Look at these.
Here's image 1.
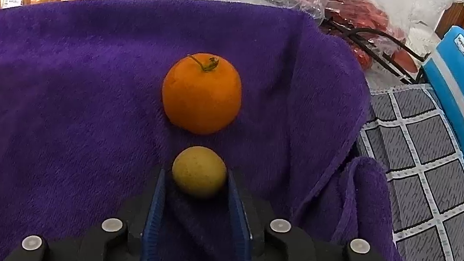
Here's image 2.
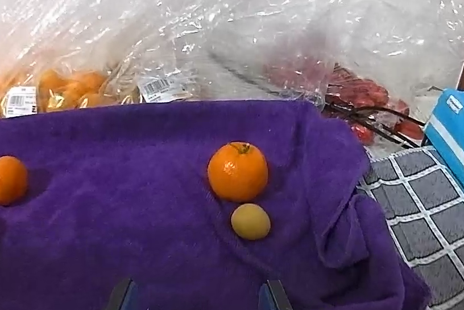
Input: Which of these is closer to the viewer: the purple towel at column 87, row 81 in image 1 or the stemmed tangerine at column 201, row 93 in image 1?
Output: stemmed tangerine
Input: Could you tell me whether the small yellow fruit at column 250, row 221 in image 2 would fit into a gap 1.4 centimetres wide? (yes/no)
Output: no
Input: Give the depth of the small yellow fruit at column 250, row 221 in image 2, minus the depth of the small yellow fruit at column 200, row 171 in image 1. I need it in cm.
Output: 10.7
